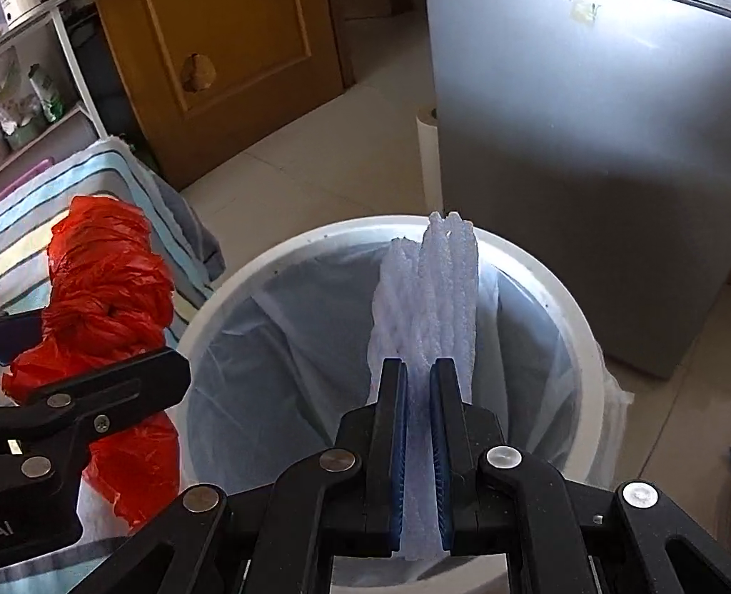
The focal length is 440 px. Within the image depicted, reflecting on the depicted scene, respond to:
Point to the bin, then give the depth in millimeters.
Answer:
(581,356), 201 millimeters

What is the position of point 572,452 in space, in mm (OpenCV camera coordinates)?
(89, 71, 171)

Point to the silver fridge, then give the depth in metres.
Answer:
(617, 106), 0.384 metres

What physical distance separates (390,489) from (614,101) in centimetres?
47.1

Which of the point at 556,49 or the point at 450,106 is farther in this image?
the point at 450,106

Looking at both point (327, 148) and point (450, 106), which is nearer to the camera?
point (450, 106)

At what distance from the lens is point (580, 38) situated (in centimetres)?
36.3

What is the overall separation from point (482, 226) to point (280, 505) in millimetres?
681

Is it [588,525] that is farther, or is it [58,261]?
[58,261]

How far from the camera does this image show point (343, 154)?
1273 mm

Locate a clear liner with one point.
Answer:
(274, 356)

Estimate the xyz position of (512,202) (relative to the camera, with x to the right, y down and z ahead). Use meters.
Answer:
(0.215, -0.138, 0.609)

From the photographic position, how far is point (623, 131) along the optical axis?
0.40m

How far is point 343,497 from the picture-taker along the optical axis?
0.246ft

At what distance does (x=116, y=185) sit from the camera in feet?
1.20

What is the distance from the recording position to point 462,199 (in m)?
0.70

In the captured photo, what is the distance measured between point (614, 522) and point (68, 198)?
0.45m

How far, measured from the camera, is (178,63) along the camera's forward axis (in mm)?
1086

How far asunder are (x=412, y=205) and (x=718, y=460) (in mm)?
869

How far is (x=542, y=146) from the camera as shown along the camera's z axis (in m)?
0.50

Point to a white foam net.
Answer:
(438,285)
